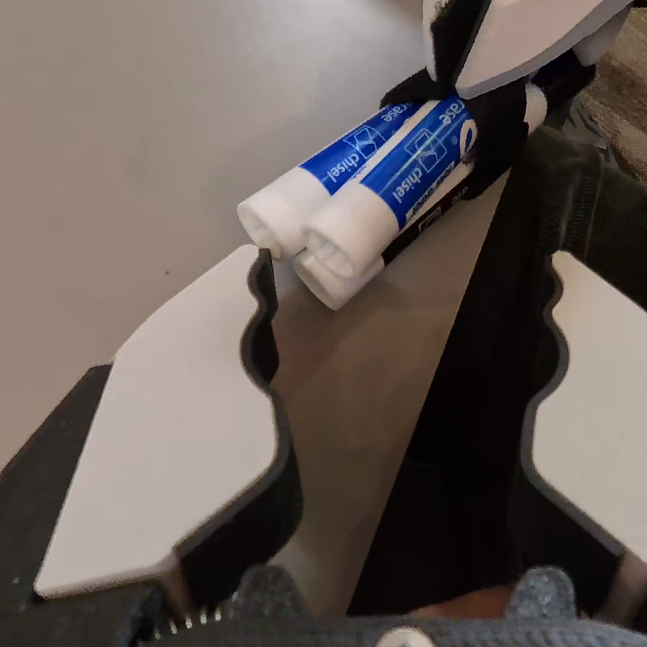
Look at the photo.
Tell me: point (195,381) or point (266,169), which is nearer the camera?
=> Point (195,381).
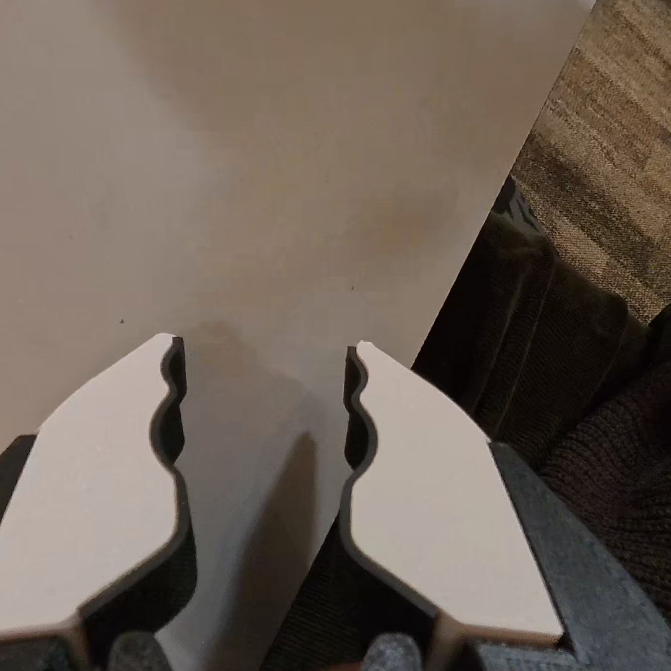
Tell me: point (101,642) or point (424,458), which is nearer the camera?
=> Point (101,642).
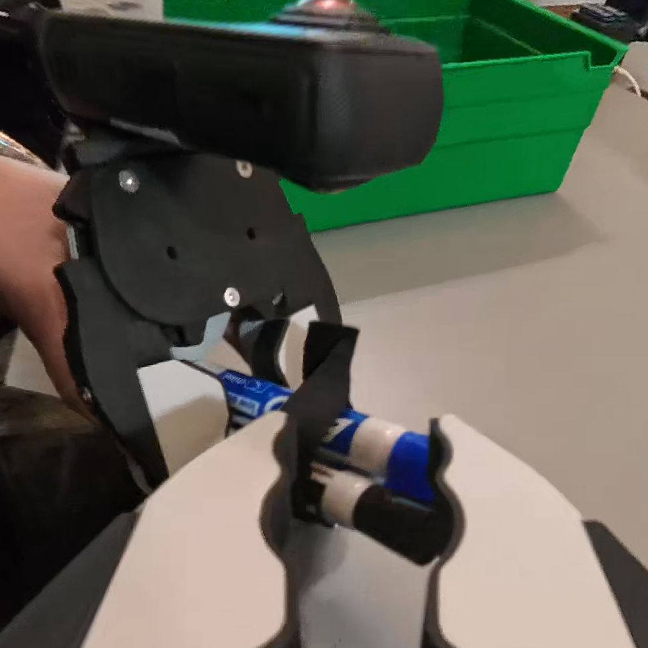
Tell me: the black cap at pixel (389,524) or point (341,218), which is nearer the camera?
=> The black cap at pixel (389,524).
